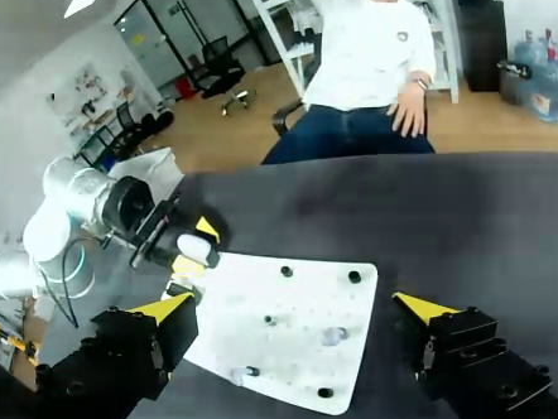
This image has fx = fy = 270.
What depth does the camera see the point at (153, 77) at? 4275 mm.
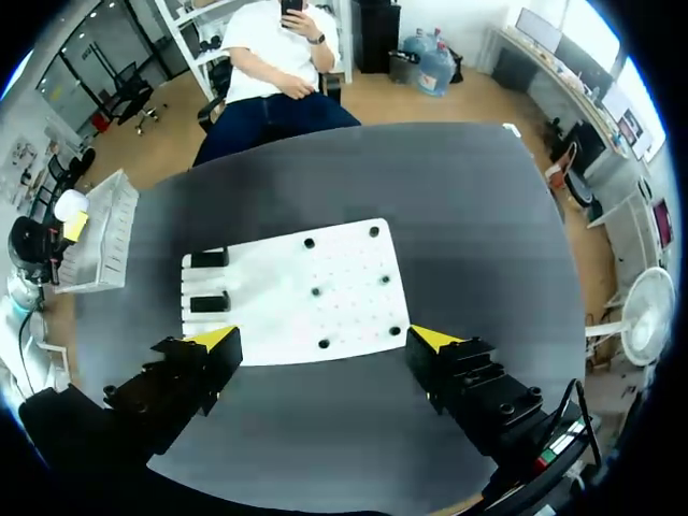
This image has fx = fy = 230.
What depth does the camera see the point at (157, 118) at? 1720 mm.
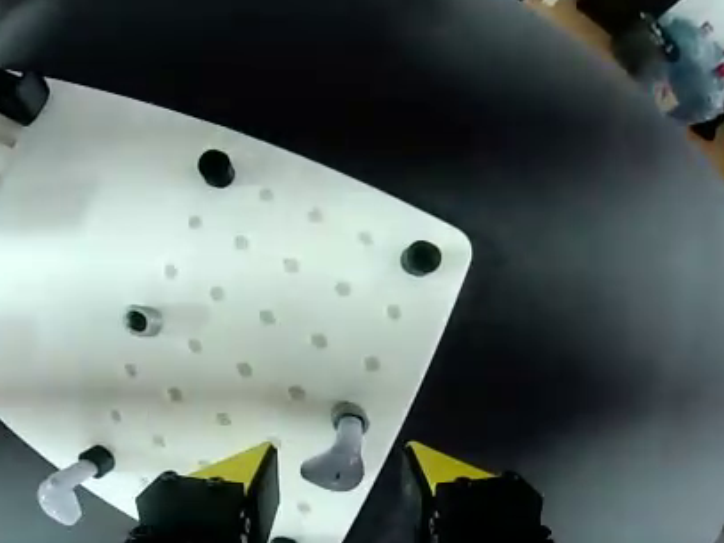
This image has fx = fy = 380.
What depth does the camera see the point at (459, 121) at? 158 mm.
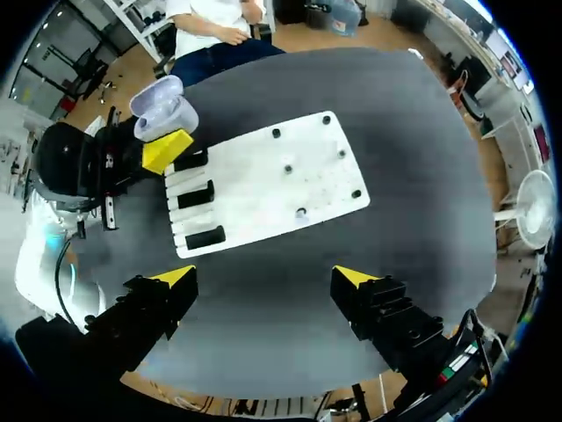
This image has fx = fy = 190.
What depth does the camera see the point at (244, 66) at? 304 mm.
